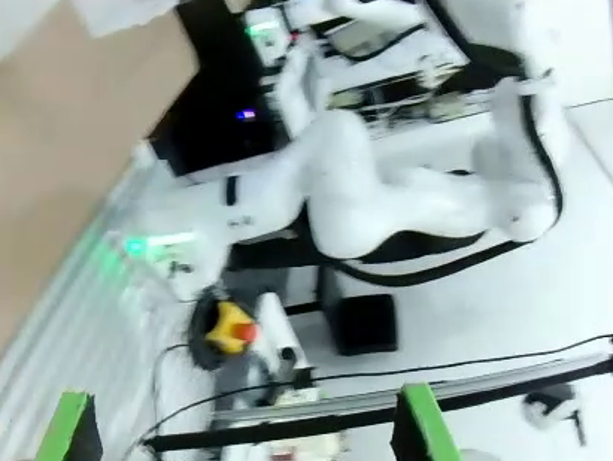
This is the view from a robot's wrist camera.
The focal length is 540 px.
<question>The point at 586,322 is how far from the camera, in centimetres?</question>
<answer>265.8</answer>
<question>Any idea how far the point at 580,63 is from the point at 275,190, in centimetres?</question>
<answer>437.1</answer>
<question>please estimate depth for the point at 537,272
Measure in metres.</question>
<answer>3.061</answer>
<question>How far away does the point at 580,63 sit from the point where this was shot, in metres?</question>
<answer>4.160</answer>
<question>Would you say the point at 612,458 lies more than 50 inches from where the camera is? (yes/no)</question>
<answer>Yes</answer>
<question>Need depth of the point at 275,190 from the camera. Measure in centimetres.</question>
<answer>83.4</answer>
